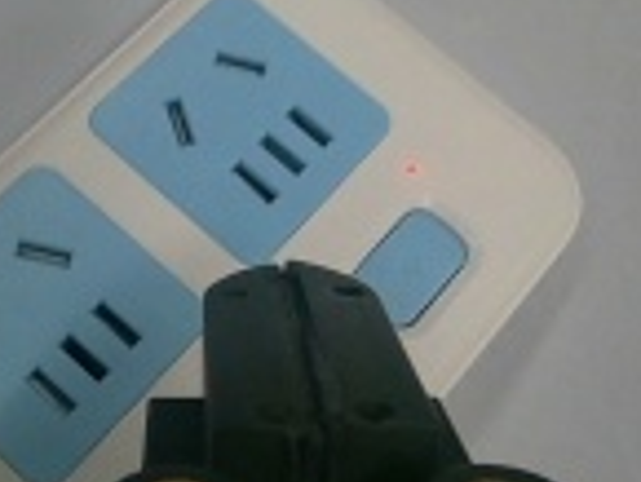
The spot at <55, 404> or the spot at <276, 479>, farther from camera?
=> That would be the spot at <55, 404>.
Work out which of the spot at <621, 435> and the spot at <24, 143> is closer to the camera.
=> The spot at <24, 143> is the nearer one.
What depth would a depth sensor at the camera report for the spot at <364, 165>?
=> The depth is 14.8 centimetres.
From the viewpoint of this shot, is the spot at <11, 448> under 20 centimetres away? Return a boolean.
=> true
Calculate the distance from the spot at <364, 165> to the spot at <621, 435>.
=> Somewhere around 7.0 centimetres.
What's the z-distance of the spot at <139, 170> from the camera?
=> Roughly 13.8 centimetres from the viewpoint.
